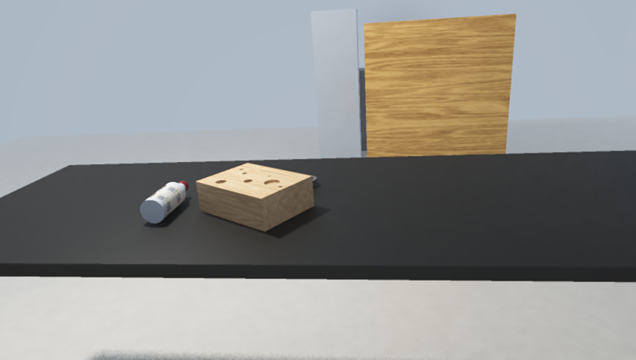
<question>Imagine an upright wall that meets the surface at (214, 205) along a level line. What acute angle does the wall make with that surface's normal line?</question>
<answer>90°</answer>
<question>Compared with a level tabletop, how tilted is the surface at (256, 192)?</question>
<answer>0°</answer>
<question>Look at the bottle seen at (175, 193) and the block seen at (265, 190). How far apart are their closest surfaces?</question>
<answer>0.052 m</answer>
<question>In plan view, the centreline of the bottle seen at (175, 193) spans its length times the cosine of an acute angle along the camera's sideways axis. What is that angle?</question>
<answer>82°</answer>
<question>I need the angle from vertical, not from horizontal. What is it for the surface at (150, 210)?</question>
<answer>0°</answer>
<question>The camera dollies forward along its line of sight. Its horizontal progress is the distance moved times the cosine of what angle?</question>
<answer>19°</answer>
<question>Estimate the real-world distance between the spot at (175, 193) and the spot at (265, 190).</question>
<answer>0.252 m</answer>
